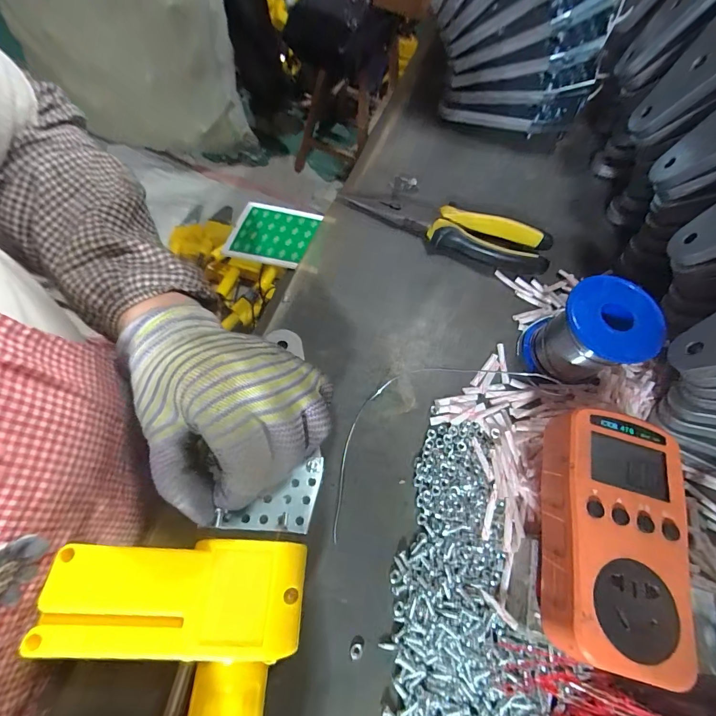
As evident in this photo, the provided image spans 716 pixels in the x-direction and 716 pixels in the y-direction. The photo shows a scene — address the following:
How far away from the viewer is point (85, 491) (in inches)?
7.24

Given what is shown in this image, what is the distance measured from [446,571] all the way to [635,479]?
0.120m

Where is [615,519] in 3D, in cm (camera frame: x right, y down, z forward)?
(13.2, 8.3, 18.5)

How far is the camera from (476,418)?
0.261m

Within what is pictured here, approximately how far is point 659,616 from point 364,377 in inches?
7.83

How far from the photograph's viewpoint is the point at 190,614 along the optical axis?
162 millimetres

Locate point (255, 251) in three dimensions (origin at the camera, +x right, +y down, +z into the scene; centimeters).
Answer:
(-9.2, -9.6, 32.6)

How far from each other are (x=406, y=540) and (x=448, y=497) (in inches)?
1.51

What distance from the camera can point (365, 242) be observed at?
0.305 m

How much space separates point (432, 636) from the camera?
0.205m

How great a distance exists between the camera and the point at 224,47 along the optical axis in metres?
1.136

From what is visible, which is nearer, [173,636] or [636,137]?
[173,636]

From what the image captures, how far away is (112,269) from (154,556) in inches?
6.34

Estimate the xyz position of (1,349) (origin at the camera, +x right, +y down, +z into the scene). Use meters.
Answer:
(-0.148, -0.004, 0.150)

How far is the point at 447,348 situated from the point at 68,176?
284 millimetres

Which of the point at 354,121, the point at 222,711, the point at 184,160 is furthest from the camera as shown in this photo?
the point at 354,121

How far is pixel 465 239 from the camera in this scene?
11.88 inches

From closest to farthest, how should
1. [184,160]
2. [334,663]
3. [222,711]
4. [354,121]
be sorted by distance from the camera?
[222,711]
[334,663]
[184,160]
[354,121]

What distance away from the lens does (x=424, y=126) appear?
0.376 meters

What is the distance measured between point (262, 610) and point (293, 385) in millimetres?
106

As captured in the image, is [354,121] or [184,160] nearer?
[184,160]

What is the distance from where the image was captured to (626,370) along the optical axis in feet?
0.890

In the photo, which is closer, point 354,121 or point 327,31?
point 327,31
